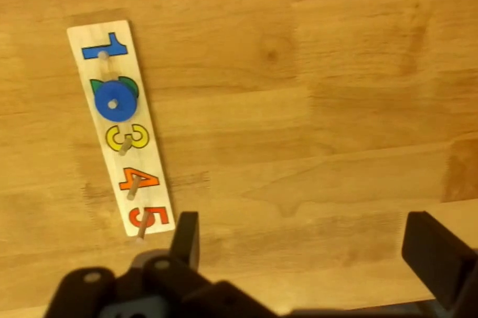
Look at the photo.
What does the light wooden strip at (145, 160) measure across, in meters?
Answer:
around 0.056 m
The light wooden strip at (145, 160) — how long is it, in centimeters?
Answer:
around 21.8 cm
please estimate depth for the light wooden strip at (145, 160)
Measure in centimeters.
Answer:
around 39.2 cm
